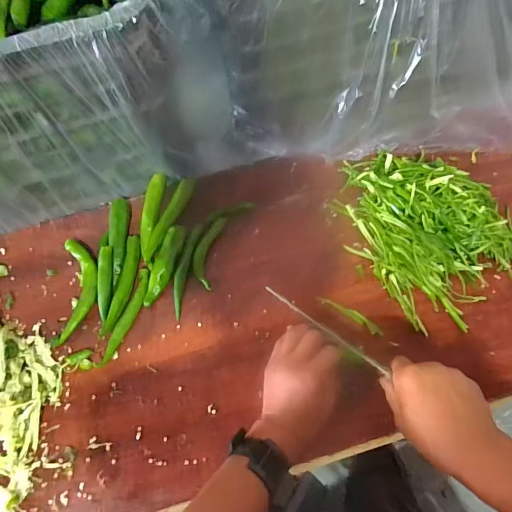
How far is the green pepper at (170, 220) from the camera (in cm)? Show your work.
Endpoints: (190, 179), (145, 262)
Physical size ≈ 13.1 cm
Size in the image = √((190 - 145)² + (262 - 179)²) = 94 px
Focal length ≈ 390 px
Distance = focal length · physical size / size in the image = 390 · 13.1 / 94 = 54.4 cm
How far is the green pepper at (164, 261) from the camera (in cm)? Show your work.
Endpoints: (178, 225), (147, 307)
Physical size ≈ 11.4 cm
Size in the image = √((178 - 147)² + (307 - 225)²) = 88 px
Distance = focal length · physical size / size in the image = 390 · 11.4 / 88 = 50.5 cm
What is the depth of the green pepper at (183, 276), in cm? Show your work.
Endpoints: (202, 224), (176, 321)
Physical size ≈ 13.1 cm
Size in the image = √((202 - 176)² + (321 - 224)²) = 100 px
Distance = focal length · physical size / size in the image = 390 · 13.1 / 100 = 51.1 cm
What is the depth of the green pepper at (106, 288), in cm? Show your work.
Endpoints: (105, 246), (104, 321)
Physical size ≈ 9.4 cm
Size in the image = √((105 - 104)² + (321 - 246)²) = 75 px
Distance = focal length · physical size / size in the image = 390 · 9.4 / 75 = 48.9 cm
